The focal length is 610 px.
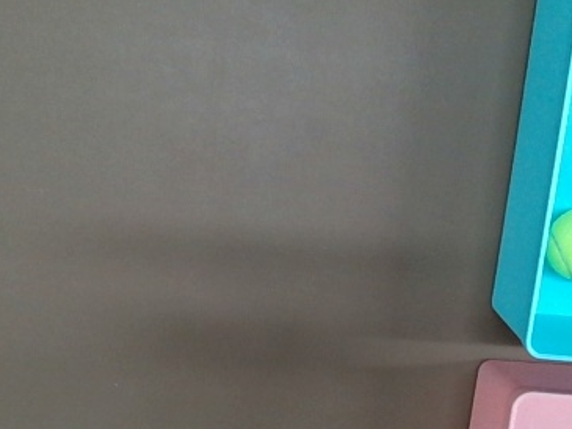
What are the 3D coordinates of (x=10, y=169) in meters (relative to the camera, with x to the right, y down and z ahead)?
(-0.249, -0.040, 0.541)

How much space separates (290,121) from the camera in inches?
21.57

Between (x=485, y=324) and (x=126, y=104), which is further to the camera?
(x=485, y=324)

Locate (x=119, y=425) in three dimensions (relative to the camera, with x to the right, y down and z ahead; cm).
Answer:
(-16.2, 20.6, 57.6)

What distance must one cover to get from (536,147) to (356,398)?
0.282 m

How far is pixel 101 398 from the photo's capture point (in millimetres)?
571

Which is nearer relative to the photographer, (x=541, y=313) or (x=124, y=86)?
(x=124, y=86)

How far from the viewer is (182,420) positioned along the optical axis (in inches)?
22.75

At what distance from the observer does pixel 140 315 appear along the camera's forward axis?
0.563 metres

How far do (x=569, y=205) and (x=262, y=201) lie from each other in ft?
0.934

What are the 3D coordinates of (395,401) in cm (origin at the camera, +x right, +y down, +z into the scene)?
(10.7, 18.3, 58.5)

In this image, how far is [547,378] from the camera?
0.533 metres

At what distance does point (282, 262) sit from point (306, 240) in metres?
0.030

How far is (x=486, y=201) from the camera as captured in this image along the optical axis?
0.565m

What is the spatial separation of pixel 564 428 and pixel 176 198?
0.442 metres

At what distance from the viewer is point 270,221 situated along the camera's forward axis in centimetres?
55.8

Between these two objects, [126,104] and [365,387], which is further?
[365,387]

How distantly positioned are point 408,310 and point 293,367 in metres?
0.122

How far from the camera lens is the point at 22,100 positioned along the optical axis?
0.535 meters

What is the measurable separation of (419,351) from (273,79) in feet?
0.950

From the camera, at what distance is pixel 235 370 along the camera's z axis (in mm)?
574
